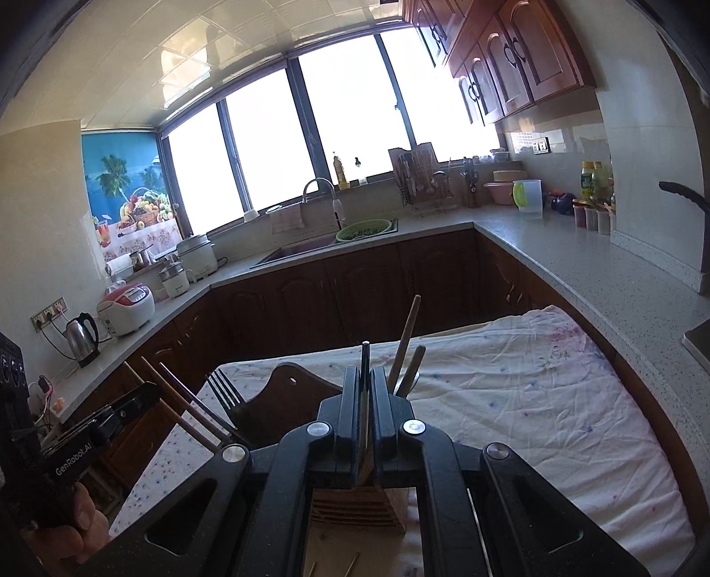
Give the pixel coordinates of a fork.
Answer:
[226, 391]

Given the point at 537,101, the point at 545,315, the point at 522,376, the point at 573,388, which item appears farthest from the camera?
the point at 537,101

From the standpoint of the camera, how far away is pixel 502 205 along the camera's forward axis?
1.30 m

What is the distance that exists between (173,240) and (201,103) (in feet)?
3.96

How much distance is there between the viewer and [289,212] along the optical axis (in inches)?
66.85

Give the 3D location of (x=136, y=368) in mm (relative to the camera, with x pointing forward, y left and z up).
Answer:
(831, 930, -263)

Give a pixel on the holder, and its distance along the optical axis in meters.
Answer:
[360, 511], 0.176 meters

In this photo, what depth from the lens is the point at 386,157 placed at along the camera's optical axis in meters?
1.64

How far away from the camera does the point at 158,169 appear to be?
1.65m

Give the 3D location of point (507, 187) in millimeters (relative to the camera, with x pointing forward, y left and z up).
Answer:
(1218, -786, 627)

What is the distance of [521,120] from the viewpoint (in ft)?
3.58

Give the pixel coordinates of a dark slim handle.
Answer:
[365, 355]

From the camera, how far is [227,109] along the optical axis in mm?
1580

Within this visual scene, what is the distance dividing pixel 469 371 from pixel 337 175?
1534 mm

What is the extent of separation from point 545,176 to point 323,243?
4.440 feet

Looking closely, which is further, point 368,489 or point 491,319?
point 491,319

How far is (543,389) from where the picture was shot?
0.30 meters

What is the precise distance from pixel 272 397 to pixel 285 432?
37 millimetres

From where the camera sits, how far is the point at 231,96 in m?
1.53

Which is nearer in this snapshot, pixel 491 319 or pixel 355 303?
pixel 491 319
